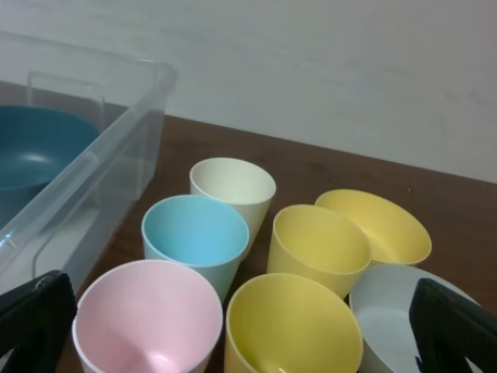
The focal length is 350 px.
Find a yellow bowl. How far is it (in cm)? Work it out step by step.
Location: (398, 236)
Edges: (343, 189), (417, 262)
Size in the image = √((417 − 343)² + (262 − 189)²) = 104 px
True size ≈ 10.6 cm
Distance from the camera = focal length × true size / size in the image = 350 × 10.6 / 104 = 35.7 cm
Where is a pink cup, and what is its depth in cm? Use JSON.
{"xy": [147, 324], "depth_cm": 23.7}
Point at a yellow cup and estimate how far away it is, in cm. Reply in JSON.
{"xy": [292, 325], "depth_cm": 23.9}
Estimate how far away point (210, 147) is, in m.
0.55
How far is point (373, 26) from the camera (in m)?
0.51
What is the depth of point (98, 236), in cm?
32.1
